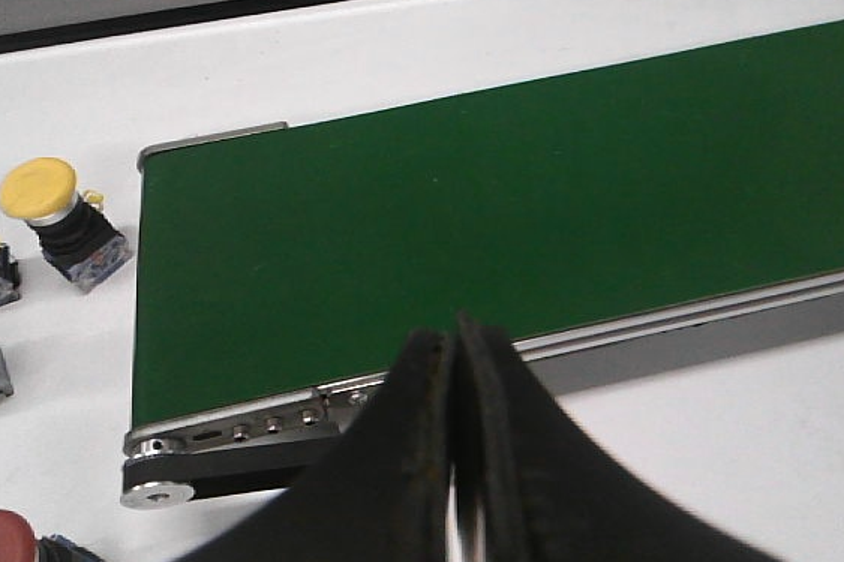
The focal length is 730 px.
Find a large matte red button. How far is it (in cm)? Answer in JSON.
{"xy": [2, 534], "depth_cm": 27.1}
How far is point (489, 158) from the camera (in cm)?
37.3
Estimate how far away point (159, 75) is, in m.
0.517
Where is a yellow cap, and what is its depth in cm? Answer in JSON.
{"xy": [38, 189], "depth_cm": 36.9}
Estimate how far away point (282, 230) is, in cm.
35.4
